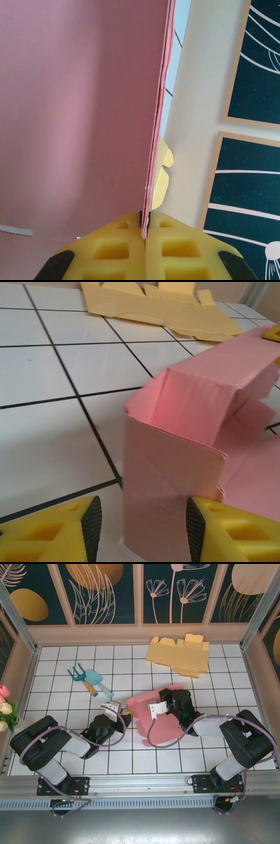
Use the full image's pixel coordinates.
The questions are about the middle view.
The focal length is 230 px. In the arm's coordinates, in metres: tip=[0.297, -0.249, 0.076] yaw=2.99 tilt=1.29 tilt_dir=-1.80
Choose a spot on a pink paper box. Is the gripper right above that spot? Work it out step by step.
Pink paper box: at (188, 428)
Going straight down, the gripper lands at: (115, 559)
Gap right in the picture ~ 0.019 m
Gap up in the picture ~ 0.036 m
Picture right, in the arm's axes = (cos(yaw), sin(yaw)) = (cos(2.99), sin(2.99)) = (-0.989, 0.151)
Picture up, in the arm's axes = (-sin(yaw), cos(yaw)) = (-0.151, -0.989)
Move = gap right * picture right + gap up * picture up = 0.019 * (-0.989, 0.151) + 0.036 * (-0.151, -0.989) = (-0.024, -0.033) m
Target = tip + move = (0.297, -0.249) + (-0.024, -0.033) = (0.273, -0.282) m
Distance to move = sqrt((-0.024)**2 + (-0.033)**2) = 0.041 m
Lined up (within 0.02 m)? 0.041 >= 0.02, so no
